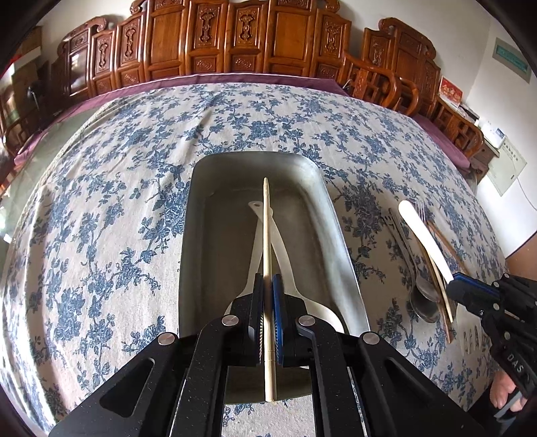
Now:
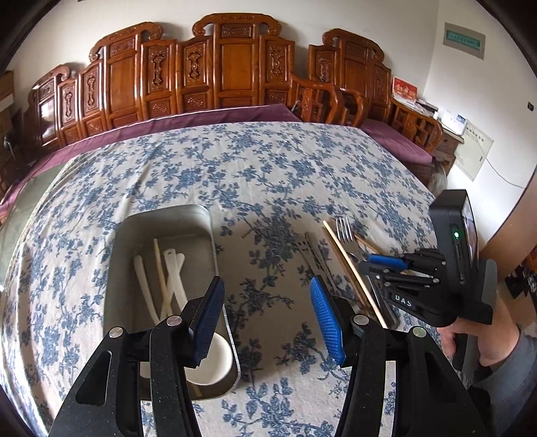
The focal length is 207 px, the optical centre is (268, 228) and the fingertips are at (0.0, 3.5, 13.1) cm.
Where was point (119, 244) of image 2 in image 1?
[195, 186]
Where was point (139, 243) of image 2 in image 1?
[211, 190]
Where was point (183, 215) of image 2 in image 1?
[276, 164]
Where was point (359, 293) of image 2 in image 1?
[432, 276]
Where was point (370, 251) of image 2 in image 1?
[438, 238]
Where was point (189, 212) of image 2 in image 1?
[285, 161]
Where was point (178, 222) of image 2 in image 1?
[266, 171]
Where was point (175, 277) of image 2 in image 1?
[273, 232]
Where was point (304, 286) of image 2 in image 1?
[393, 261]
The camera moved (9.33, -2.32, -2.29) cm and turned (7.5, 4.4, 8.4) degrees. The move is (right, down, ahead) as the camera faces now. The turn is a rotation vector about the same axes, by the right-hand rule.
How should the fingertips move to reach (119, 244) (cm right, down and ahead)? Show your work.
In image 1: (195, 186)
Lens distortion: too large to triangulate
Depth ≈ 20.0 cm
Right of the camera ≈ -17.8 cm
Down from the camera ≈ 1.8 cm
Offset = (right, down, depth) - fingertips = (-17.8, 1.8, 20.0) - (0.0, 3.5, 13.1) = (-17.8, -1.7, 6.9) cm
Between the fingers? no
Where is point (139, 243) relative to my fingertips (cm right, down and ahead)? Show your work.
In image 1: (211, 190)
Lens distortion: too large to triangulate
Depth ≈ 23.7 cm
Right of the camera ≈ -17.1 cm
Down from the camera ≈ 1.9 cm
Offset = (right, down, depth) - fingertips = (-17.1, 1.9, 23.7) - (0.0, 3.5, 13.1) = (-17.1, -1.6, 10.6) cm
Between the fingers? no
